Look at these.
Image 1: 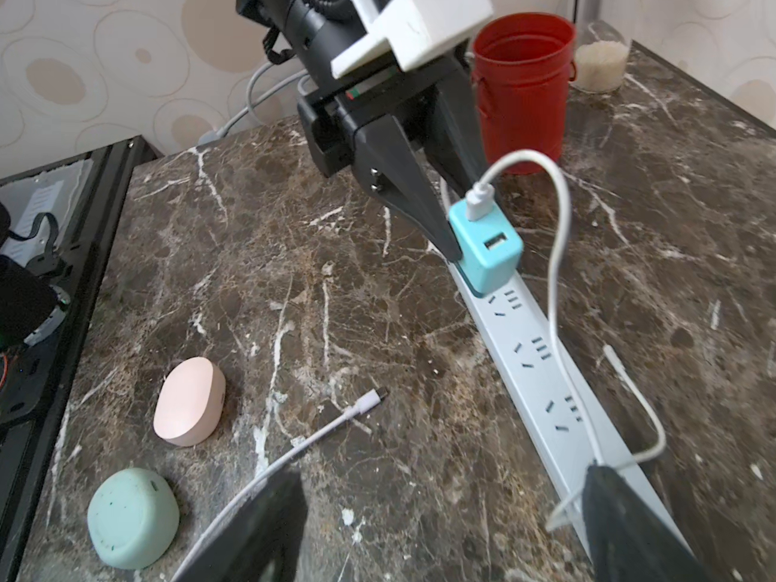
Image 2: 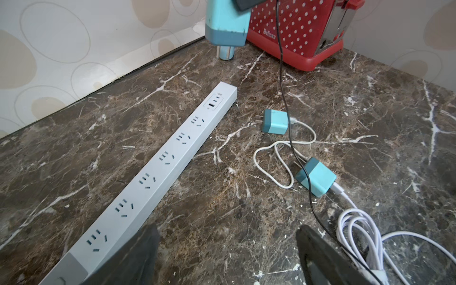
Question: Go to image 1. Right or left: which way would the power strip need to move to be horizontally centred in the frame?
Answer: left

